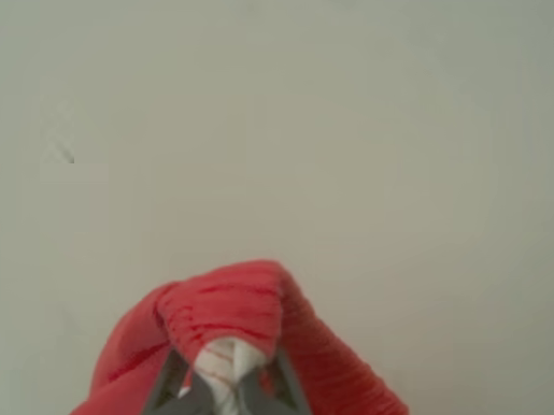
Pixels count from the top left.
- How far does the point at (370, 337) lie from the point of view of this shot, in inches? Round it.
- 12 inches.
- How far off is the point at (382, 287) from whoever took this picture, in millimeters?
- 280 millimeters.
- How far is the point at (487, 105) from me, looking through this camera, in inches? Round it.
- 9 inches.
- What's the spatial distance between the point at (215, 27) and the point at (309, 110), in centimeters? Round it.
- 6 centimeters.
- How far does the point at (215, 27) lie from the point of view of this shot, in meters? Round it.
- 0.25 meters.
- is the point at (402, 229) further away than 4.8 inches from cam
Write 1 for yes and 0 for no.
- 1
